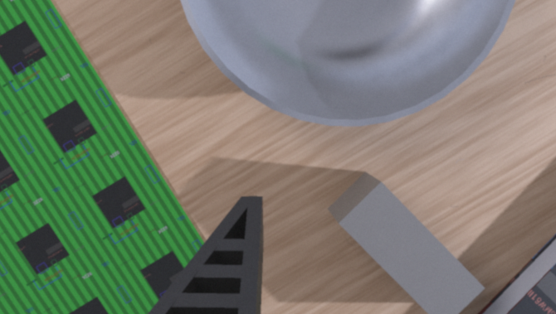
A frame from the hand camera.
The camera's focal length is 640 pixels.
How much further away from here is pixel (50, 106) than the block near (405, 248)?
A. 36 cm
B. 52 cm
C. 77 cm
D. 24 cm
C. 77 cm

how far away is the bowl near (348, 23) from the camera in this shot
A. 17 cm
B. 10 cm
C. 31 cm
C. 31 cm

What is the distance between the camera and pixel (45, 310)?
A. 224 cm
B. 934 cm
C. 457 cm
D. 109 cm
D. 109 cm

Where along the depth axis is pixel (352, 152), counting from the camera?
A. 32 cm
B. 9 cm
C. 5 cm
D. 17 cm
A. 32 cm

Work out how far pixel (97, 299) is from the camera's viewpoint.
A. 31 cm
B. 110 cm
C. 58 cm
B. 110 cm

